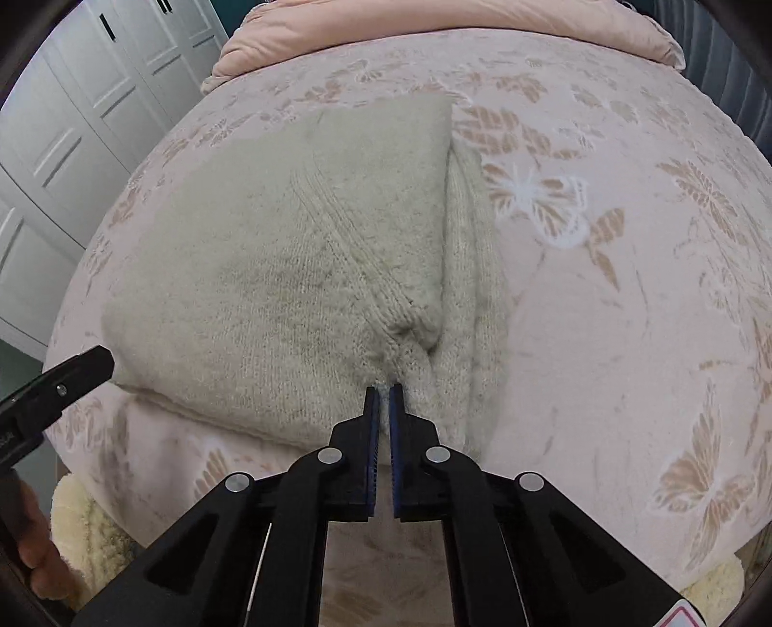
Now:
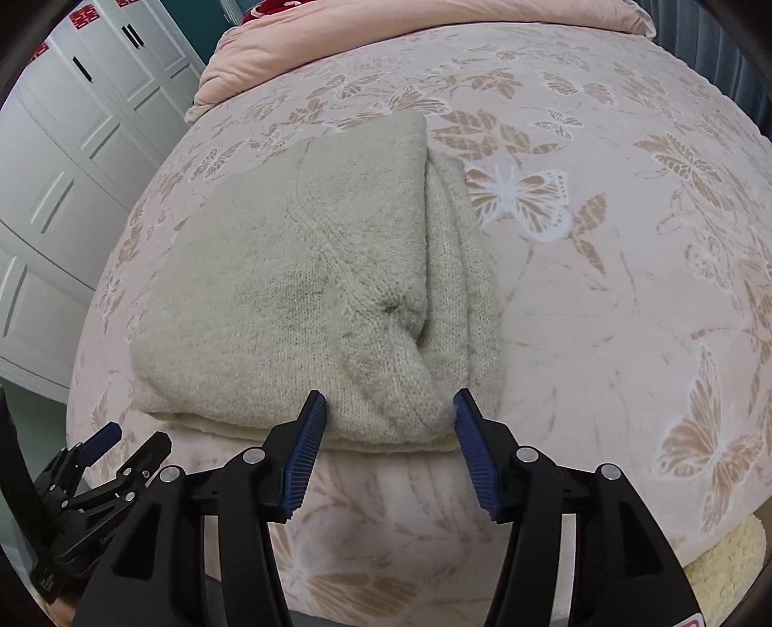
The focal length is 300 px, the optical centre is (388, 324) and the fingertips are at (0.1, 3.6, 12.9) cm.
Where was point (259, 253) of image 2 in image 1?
[251, 226]
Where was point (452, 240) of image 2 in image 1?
[467, 237]
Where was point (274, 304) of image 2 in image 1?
[264, 288]
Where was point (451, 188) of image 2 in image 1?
[470, 180]
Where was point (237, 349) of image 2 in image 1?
[218, 335]
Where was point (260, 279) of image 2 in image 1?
[250, 256]
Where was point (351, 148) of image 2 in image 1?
[368, 123]
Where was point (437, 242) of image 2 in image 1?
[452, 239]
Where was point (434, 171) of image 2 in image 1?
[454, 160]
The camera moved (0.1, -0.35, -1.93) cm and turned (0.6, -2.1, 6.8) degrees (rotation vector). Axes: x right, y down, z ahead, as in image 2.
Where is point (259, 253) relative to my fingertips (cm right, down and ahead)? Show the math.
In image 1: (251, 226)
Lens distortion: too large to triangulate
Depth by eye ≈ 15.8 cm
Right of the camera ≈ -7.4 cm
Down from the camera ≈ -4.1 cm
From the fingertips = (right, down, depth) - fingertips = (-7.4, -4.1, 15.8) - (0.1, 3.6, 12.9) = (-7.5, -7.7, 2.9) cm
Between the fingers? no
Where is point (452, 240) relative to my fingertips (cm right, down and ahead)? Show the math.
In image 1: (467, 237)
Lens distortion: too large to triangulate
Depth by eye ≈ 14.4 cm
Right of the camera ≈ 3.2 cm
Down from the camera ≈ -4.2 cm
From the fingertips = (right, down, depth) - fingertips = (3.2, -4.2, 14.4) - (0.1, 3.6, 12.9) = (3.1, -7.8, 1.5) cm
Between the fingers? no
